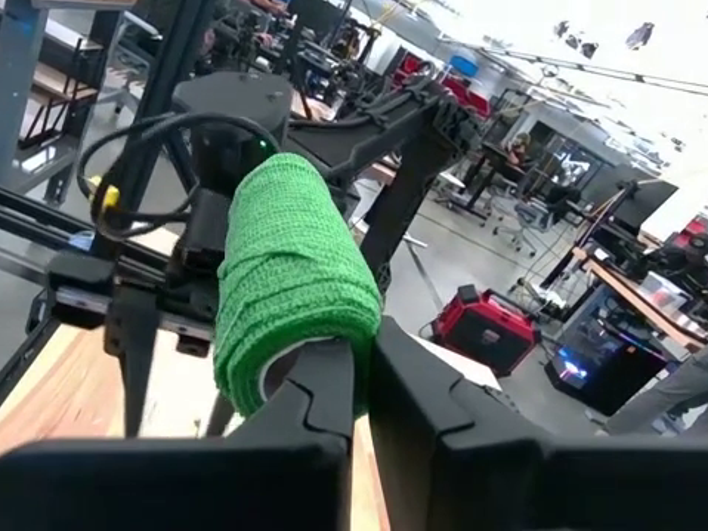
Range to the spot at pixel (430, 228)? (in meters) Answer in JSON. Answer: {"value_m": 4.820}
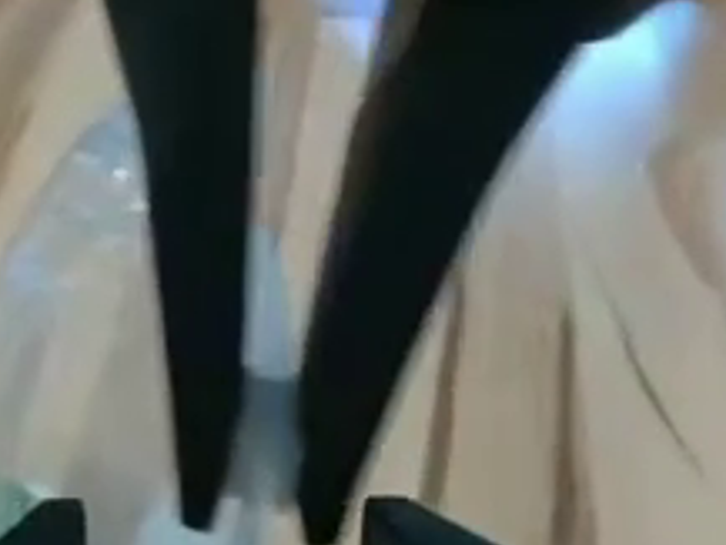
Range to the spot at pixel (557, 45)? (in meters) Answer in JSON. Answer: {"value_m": 0.123}
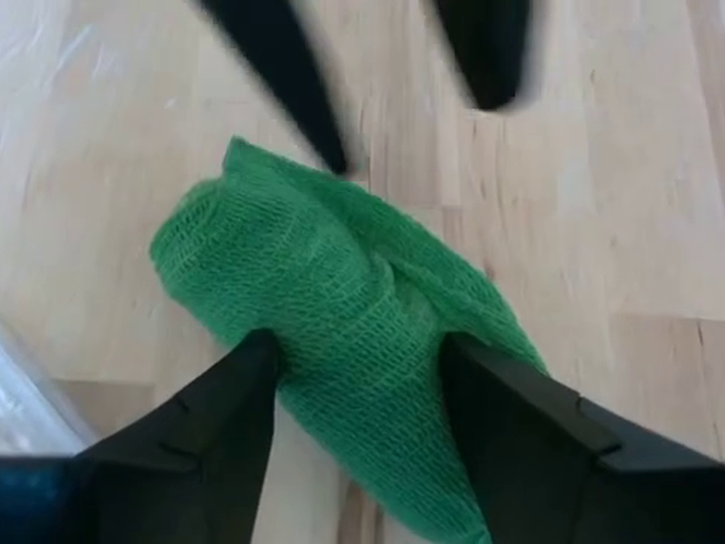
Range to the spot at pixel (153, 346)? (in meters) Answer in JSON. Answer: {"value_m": 0.125}
